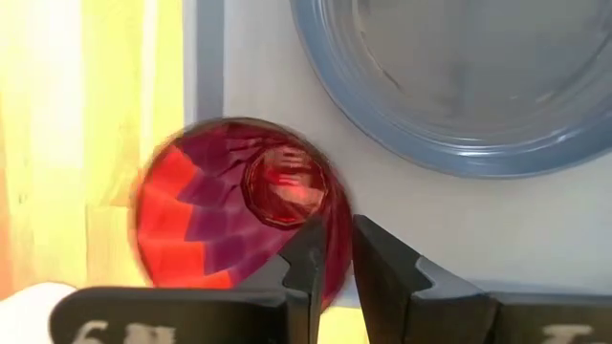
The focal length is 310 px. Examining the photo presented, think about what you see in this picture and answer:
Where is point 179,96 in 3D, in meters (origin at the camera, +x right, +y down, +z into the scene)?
(-0.099, -0.061, 0.237)

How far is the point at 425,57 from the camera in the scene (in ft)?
0.720

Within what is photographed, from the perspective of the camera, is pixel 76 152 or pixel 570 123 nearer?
pixel 570 123

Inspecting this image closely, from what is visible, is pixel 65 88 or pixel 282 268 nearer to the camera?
pixel 282 268

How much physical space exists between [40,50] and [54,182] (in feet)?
0.344

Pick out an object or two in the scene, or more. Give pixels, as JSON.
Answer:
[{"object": "dark red cup", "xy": [220, 210]}]

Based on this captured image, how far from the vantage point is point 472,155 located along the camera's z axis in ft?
0.710

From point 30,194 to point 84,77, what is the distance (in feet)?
0.362

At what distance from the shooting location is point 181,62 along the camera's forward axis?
234 mm

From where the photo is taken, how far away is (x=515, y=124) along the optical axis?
219mm

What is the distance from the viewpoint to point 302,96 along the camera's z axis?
0.231 metres

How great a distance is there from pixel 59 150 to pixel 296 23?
0.216m

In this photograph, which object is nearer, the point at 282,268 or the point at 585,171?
the point at 282,268

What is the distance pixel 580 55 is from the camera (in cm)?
21.1

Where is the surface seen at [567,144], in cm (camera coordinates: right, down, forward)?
(17.8, -2.1, 21.0)

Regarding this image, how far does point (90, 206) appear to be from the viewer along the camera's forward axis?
0.255m

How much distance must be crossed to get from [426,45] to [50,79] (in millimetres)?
291

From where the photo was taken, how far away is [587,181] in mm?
225
